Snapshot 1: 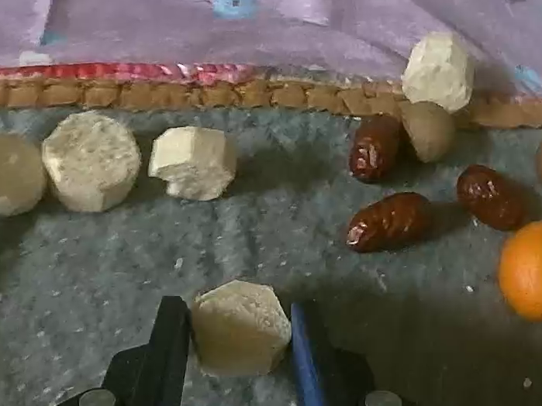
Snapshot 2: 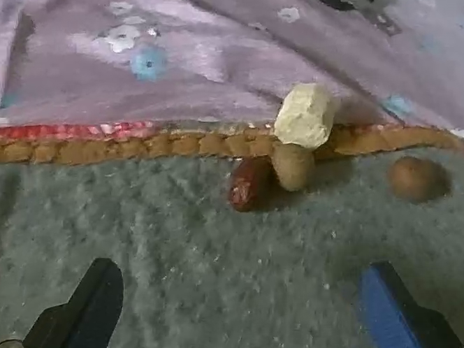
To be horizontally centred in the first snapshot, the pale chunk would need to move right.
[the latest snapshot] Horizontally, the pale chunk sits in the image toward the right.
